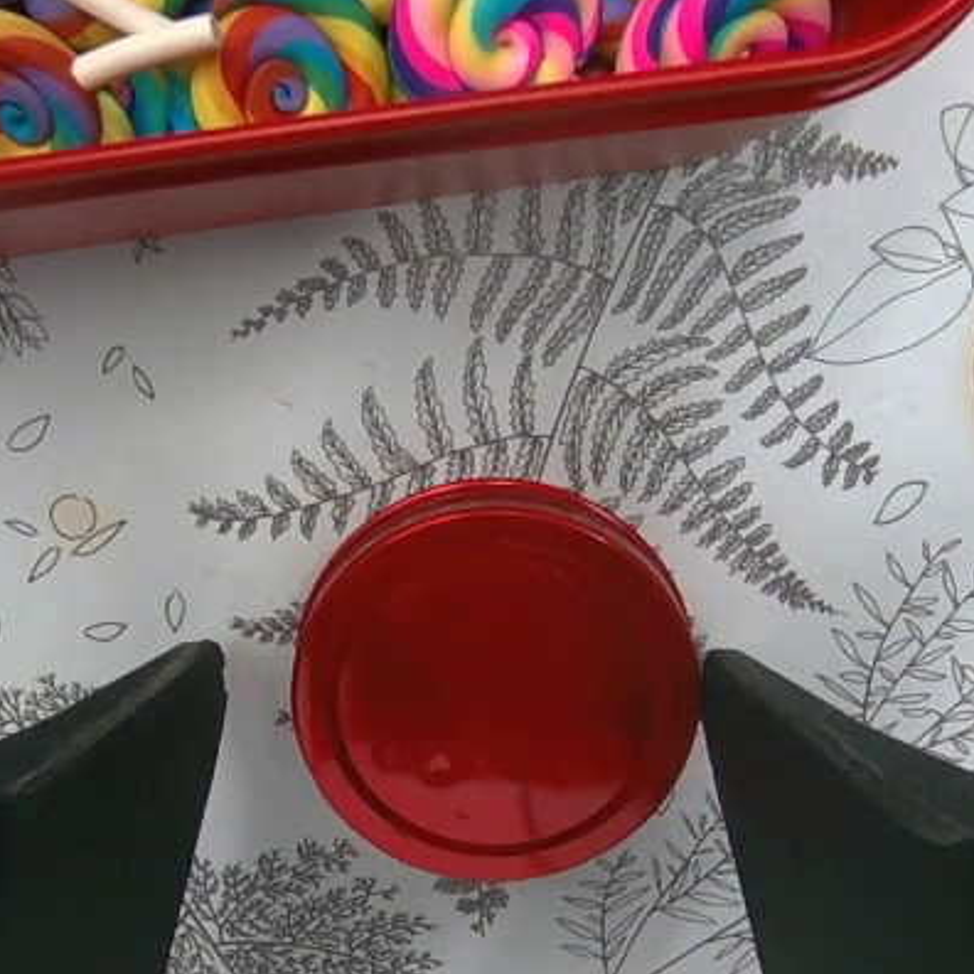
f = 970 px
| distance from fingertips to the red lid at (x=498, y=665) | 13 mm |
